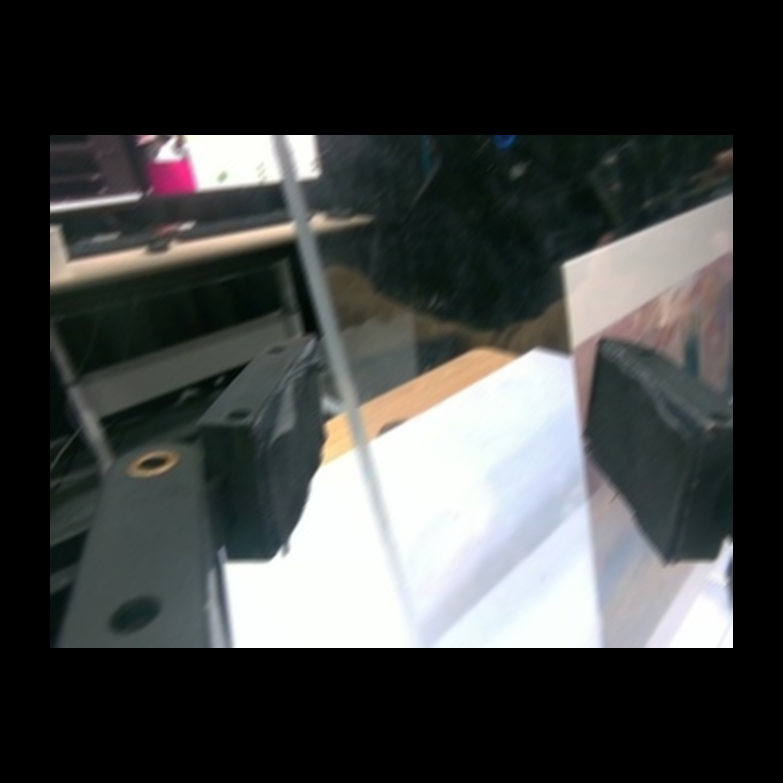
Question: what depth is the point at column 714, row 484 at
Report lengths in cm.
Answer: It's 7.5 centimeters away.

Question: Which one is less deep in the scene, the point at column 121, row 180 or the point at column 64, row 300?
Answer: Should be the point at column 64, row 300.

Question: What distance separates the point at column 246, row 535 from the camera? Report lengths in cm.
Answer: 8.4 centimeters or so.

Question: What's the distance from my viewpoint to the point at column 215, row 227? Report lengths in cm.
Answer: Roughly 151.0 centimeters from the viewpoint.

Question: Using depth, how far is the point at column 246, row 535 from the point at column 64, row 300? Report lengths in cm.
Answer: Roughly 105.0 centimeters in a straight line.

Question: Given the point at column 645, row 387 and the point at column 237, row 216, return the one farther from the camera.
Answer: The point at column 237, row 216, I'd say.

